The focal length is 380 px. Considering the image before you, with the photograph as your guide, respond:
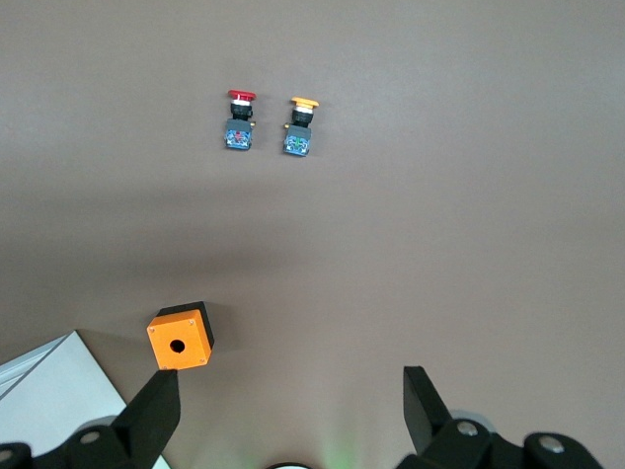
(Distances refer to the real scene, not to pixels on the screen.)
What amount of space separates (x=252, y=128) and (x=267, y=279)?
23.4cm

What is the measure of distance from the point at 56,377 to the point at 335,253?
43.6 centimetres

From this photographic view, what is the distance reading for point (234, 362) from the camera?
25.52 inches

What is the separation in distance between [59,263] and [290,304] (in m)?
0.364

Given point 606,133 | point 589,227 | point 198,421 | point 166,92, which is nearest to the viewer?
point 166,92

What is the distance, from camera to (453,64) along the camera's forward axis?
0.548 m

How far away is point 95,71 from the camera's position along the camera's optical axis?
525 millimetres

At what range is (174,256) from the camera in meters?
0.596

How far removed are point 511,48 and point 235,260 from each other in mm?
517

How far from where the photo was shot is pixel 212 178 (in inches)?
22.43

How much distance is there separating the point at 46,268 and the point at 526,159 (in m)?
0.763

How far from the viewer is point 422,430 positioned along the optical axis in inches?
4.89

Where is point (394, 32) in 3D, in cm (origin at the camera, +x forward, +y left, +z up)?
(53.3, -11.5, 28.4)

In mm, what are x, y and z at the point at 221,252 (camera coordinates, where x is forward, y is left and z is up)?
(599, 142, -28)

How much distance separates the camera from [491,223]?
61.2 centimetres

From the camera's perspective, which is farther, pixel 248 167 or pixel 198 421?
pixel 198 421

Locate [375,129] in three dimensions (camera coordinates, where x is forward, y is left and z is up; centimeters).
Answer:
(56.5, -9.4, 15.5)

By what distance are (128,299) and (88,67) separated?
34.5 cm

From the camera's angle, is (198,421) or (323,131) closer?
(323,131)

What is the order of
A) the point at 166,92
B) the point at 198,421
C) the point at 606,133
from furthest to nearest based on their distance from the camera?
the point at 198,421, the point at 606,133, the point at 166,92

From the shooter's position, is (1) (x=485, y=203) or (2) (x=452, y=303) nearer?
(1) (x=485, y=203)

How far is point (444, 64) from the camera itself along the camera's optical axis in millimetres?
547

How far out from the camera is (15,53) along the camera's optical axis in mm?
514
